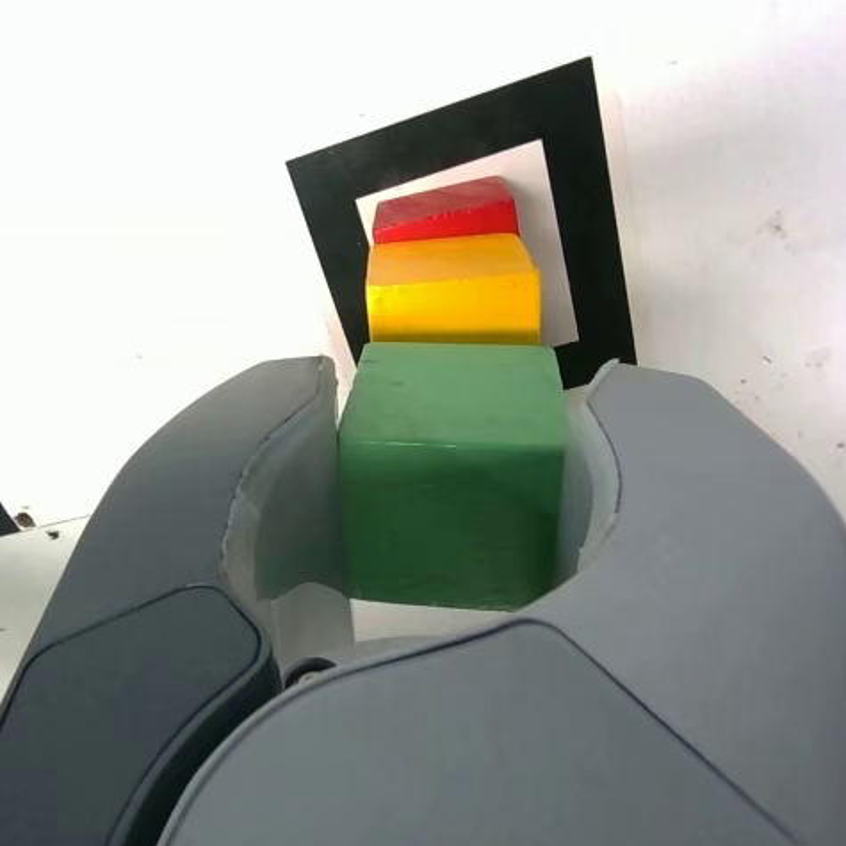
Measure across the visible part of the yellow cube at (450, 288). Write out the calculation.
Real span ≈ 3.8 cm
Opposite edges: (367, 288), (538, 288)
Apparent span = 538 - 367 = 171 px
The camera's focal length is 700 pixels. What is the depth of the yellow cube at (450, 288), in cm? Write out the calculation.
Distance from the camera = focal length · real span / apparent span = 700 · 3.8 / 171 = 15.6 cm
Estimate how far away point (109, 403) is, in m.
0.28
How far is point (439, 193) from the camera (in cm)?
21.7
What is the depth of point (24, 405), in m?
0.28
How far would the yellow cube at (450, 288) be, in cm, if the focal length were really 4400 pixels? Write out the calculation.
Distance from the camera = focal length · real span / apparent span = 4400 · 3.8 / 171 = 97.8 cm
